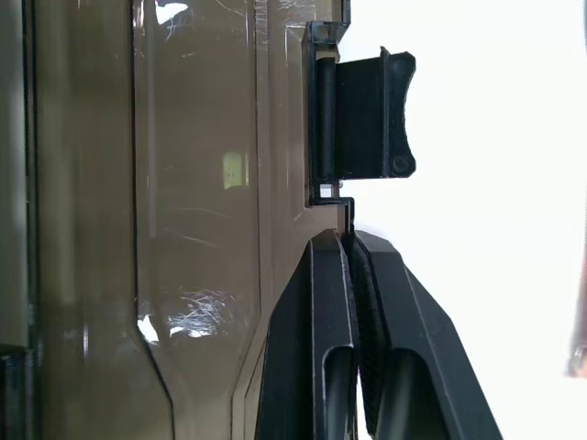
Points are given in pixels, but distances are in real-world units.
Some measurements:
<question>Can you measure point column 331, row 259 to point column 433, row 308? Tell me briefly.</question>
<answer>Best guess: 22 millimetres.</answer>
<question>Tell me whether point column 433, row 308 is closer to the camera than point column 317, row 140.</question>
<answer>Yes</answer>
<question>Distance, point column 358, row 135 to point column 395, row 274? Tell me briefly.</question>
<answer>~41 millimetres</answer>
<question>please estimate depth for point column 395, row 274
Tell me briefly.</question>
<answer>71 millimetres or so.</answer>
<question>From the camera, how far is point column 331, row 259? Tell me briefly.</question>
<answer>Looks like 76 millimetres.</answer>
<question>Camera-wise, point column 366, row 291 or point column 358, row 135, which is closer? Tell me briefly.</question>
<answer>Point column 366, row 291 is in front.</answer>
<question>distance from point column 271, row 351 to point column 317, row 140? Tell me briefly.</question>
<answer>Estimated: 59 millimetres.</answer>
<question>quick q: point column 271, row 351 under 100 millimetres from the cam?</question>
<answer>Yes</answer>
